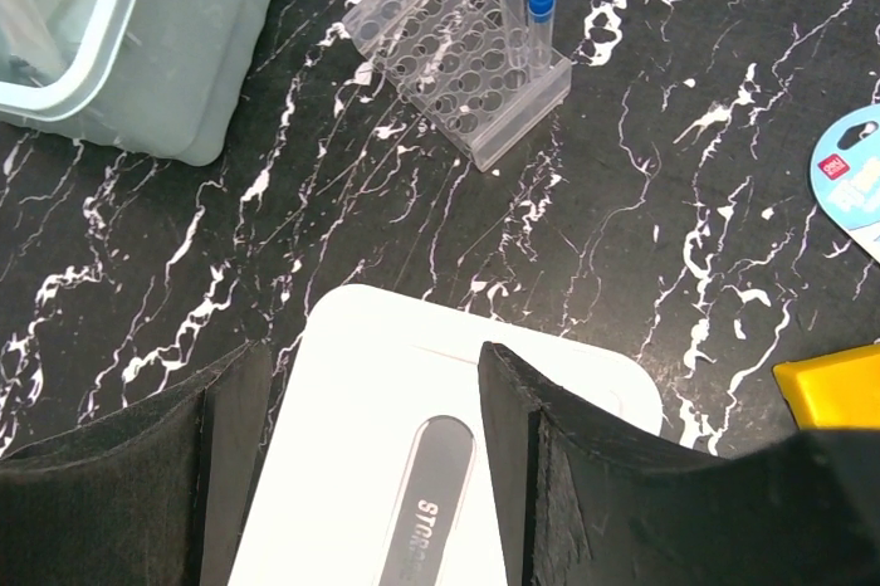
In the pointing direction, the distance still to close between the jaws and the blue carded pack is 6.0 inches.
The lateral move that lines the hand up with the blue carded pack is 10.5 inches to the right.
